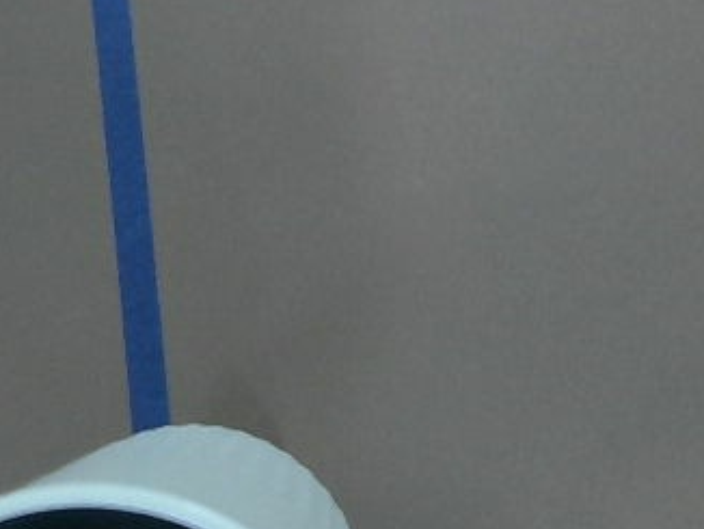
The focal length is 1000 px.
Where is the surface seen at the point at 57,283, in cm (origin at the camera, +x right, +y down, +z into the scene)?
(-7.5, 0.5, 25.1)

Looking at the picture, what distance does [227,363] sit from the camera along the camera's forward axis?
25.3cm

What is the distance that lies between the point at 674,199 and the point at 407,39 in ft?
0.259

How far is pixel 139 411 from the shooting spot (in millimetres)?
252

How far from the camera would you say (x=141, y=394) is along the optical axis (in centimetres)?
25.2

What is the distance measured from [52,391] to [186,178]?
0.208 ft

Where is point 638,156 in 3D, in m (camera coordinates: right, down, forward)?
(0.073, -0.028, 0.257)

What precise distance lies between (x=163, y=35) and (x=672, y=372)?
6.08 inches

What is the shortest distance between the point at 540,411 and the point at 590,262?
0.129 feet

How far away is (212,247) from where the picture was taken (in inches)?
9.94

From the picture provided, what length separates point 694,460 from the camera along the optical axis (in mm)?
259

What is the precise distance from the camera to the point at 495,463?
0.256 m

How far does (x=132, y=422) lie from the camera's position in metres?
0.253

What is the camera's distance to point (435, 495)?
25.6cm

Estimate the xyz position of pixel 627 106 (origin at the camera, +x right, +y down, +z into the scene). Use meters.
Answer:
(0.070, -0.040, 0.257)

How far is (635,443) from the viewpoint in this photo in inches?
10.14

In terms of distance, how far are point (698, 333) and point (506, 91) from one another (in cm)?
7.7
